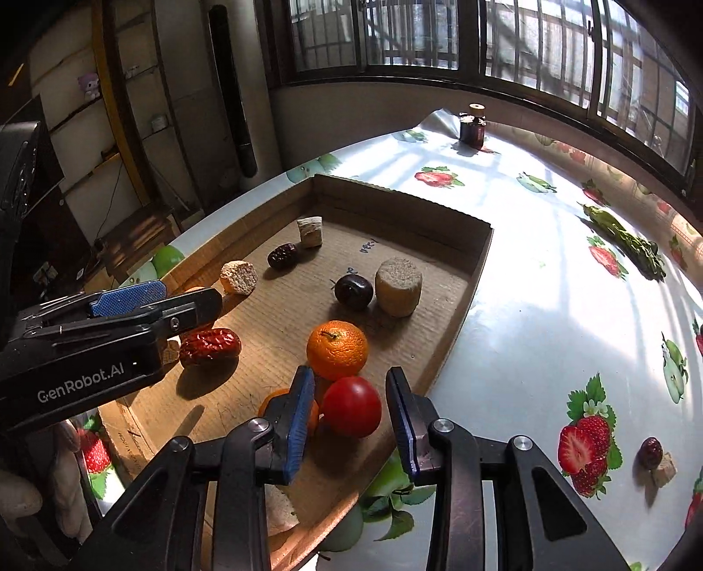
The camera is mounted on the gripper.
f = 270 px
1. From the tan cylinder at (x=399, y=286) to the dark plum at (x=354, y=290): what is the 3D move in camera-relative left/right, up/down and forward/back?
[a] left: 1 in, down: 0 in, forward: 1 in
[b] right: 1 in, down: 0 in, forward: 1 in
[a] left: 1 in, down: 0 in, forward: 1 in
2. Is the dark plum over 0.59 in wide?
[a] No
[b] Yes
[b] Yes
3. Which vertical direction in the image is the dark plum from the red tomato-like fruit at (x=352, y=406)? Pick up or down.
[a] up
[b] down
[a] up
4. to bring the red tomato-like fruit at (x=352, y=406) to the dark plum, closer to camera or farther from camera?
[a] farther
[b] closer
[a] farther
